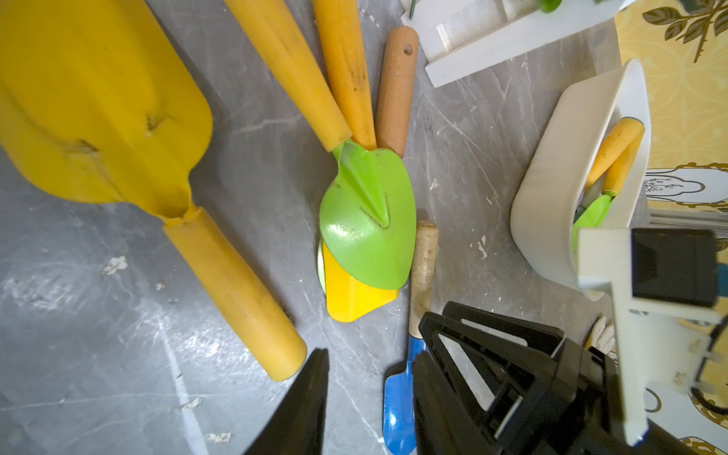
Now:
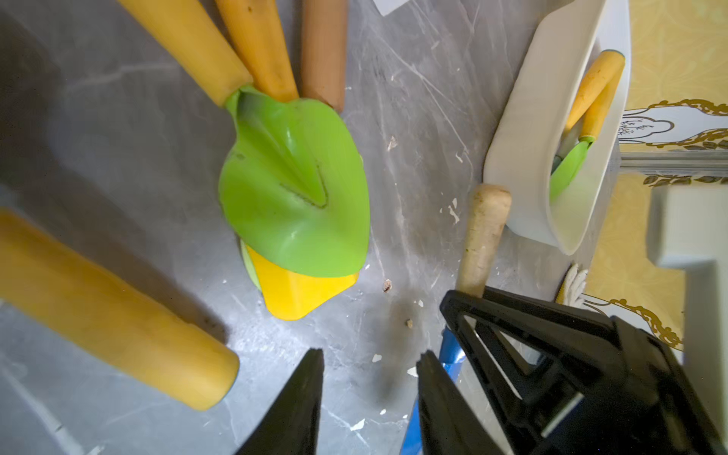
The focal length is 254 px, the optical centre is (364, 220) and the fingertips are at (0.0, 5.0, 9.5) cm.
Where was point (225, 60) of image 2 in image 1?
[339, 122]
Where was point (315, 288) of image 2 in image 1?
[366, 297]
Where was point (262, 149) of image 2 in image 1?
[350, 182]
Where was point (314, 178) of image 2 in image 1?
[383, 205]
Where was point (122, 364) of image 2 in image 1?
[240, 329]
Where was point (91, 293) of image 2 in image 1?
[236, 271]
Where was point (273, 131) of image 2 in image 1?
[359, 170]
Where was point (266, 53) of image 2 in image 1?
[361, 117]
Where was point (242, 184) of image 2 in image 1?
[335, 205]
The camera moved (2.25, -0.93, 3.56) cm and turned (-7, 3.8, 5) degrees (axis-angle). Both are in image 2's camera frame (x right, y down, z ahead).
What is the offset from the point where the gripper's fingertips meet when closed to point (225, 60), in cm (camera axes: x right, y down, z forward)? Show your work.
In image 1: (339, 122)
Lens distortion: small
With the camera's turn undone = (339, 122) rotated by (7, -3.8, -5) degrees = (309, 87)
Shift in x = 309 - 225 = 84 px
Pixels from centre = 309 - 364 = -55 px
Depth = (focal length * move right - pixels from centre * move ahead) / shift = (254 * 2.25 - (-55) * 3.56) / 84 = (571.5 - (-195.8)) / 84 = 767.3 / 84 = 9.1 cm
Right of the camera ~ -5.0 cm
Down from the camera ~ -5.4 cm
From the fingertips = (right, down, depth) - fingertips = (-5.0, -5.4, 9.1) - (0.0, 5.0, 9.5) = (-5.0, -10.4, -0.4) cm
Is that point where the fingertips would close? no
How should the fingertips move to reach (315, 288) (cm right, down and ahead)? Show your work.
In image 1: (366, 297)
Lens distortion: small
With the camera's turn undone = (366, 297) rotated by (7, -3.8, -5) degrees = (355, 265)
Shift in x = 355 - 315 = 40 px
Pixels from centre = 355 - 364 = -9 px
Depth = (focal length * move right - pixels from centre * move ahead) / shift = (254 * 2.25 - (-9) * 3.56) / 40 = (571.5 - (-32.04)) / 40 = 603.54 / 40 = 15.1 cm
Right of the camera ~ -2.9 cm
Down from the camera ~ 3.8 cm
From the fingertips = (right, down, depth) - fingertips = (-2.9, 3.8, 15.1) - (0.0, 5.0, 9.5) = (-2.9, -1.2, 5.6) cm
Is that point where the fingertips would close? no
